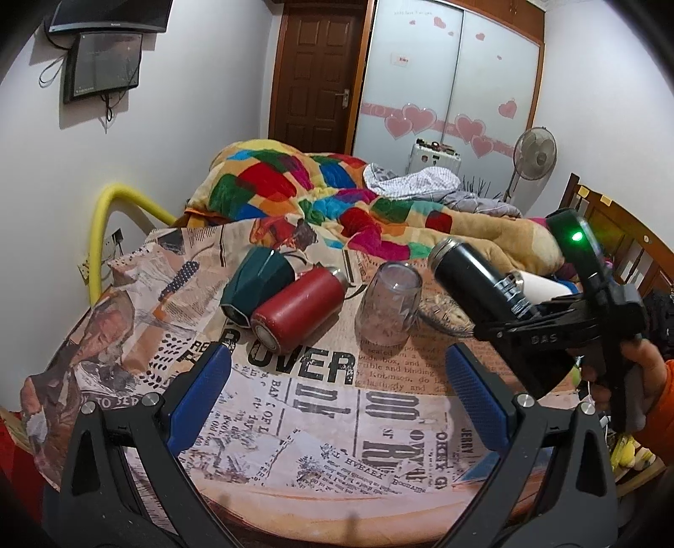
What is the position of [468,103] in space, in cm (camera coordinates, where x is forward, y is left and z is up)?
(157.4, -106.4, 136.1)

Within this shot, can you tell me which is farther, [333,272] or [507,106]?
[507,106]

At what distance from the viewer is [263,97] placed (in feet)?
7.332

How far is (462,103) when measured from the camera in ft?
5.203

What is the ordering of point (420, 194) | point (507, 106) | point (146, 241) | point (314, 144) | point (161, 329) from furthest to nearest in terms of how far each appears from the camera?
point (314, 144)
point (507, 106)
point (420, 194)
point (146, 241)
point (161, 329)

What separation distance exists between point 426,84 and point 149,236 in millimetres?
2091

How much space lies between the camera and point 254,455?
7.33 inches

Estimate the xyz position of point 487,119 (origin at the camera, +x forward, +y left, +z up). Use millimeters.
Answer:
(1606, -1248, 1268)

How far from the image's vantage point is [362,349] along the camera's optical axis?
0.296 metres

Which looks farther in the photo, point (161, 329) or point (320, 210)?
point (320, 210)

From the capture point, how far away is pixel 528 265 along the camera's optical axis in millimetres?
603

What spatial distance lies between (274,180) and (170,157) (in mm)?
1052

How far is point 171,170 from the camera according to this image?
1.248 meters

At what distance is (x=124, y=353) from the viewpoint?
0.281 meters

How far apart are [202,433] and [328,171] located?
928mm

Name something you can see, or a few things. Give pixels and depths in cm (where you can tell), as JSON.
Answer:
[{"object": "clear glass", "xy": [389, 305]}, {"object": "green cup", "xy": [257, 282], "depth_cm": 28.6}, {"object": "red cup", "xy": [299, 307], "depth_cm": 27.4}, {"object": "patchwork blanket", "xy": [319, 185], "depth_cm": 89.6}, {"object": "black cup", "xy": [471, 274], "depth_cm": 24.7}, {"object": "newspaper-print cloth", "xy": [319, 413], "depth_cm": 23.0}]

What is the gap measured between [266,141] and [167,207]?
2.840 ft

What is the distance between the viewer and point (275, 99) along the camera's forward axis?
2.250m
